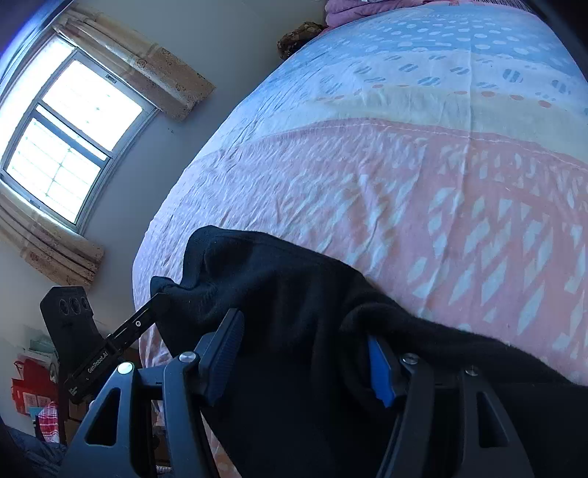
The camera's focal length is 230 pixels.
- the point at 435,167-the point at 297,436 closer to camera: the point at 297,436
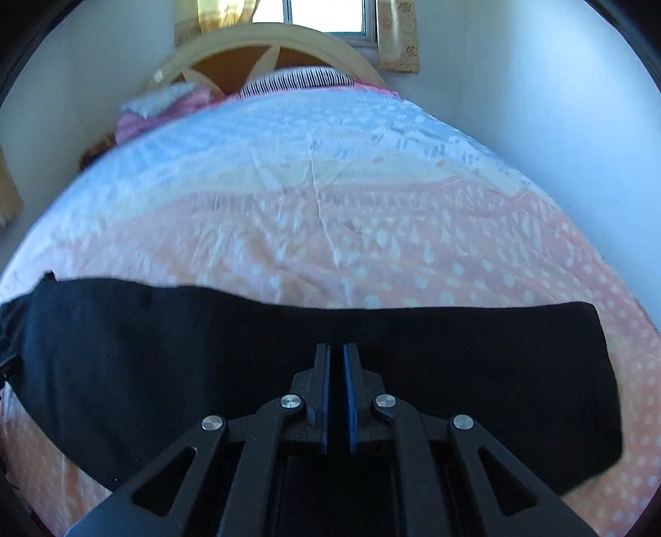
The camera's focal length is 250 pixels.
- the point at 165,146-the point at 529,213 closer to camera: the point at 529,213
